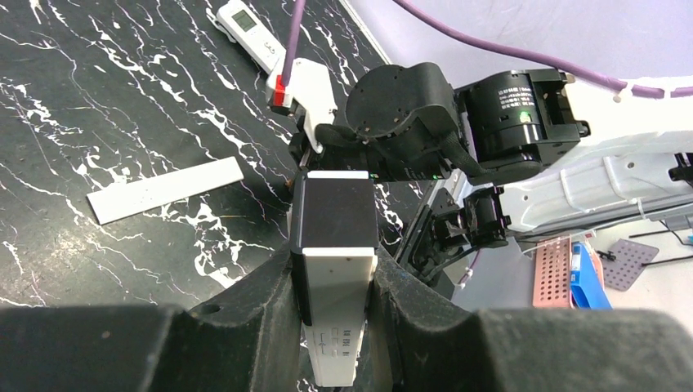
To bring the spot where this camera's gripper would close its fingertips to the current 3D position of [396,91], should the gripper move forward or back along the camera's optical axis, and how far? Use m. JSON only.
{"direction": "forward", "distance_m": 0.093}

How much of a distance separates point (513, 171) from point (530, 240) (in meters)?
0.668

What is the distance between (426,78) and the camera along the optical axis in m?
0.234

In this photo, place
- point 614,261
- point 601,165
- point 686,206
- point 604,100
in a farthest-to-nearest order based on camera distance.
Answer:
point 614,261 > point 686,206 > point 601,165 > point 604,100

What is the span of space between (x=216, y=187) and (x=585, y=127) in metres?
0.345

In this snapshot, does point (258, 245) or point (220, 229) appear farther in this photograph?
point (258, 245)

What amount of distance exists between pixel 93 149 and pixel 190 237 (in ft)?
0.383

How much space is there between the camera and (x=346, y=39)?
63.3 cm

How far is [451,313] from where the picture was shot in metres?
0.073

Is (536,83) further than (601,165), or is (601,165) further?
(601,165)

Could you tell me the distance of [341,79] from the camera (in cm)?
58.8

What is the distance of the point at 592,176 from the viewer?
431mm

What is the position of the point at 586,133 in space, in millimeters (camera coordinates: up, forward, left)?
(50, 266, -188)

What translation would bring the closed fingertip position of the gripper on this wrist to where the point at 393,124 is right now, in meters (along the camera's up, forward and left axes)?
(0.068, 0.089, -0.038)

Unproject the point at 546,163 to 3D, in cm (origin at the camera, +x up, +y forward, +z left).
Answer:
(2.8, 27.5, -16.2)

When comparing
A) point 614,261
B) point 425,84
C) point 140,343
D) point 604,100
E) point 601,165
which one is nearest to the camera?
point 140,343

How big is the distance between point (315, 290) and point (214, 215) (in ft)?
0.977

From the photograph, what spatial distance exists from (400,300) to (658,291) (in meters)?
3.134

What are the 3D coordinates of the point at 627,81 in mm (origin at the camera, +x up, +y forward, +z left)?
(92, 273, -225)

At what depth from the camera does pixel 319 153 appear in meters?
0.323

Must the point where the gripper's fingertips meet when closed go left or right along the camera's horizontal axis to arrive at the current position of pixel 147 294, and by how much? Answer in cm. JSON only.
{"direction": "left", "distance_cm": 16.9}

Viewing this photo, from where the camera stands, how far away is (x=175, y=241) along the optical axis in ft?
1.118

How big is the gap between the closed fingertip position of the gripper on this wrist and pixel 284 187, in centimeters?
30.5

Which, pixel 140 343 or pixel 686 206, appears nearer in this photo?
pixel 140 343

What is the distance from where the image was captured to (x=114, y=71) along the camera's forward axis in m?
0.351

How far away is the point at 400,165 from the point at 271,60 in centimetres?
26.5

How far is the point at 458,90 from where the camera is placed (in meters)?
0.299
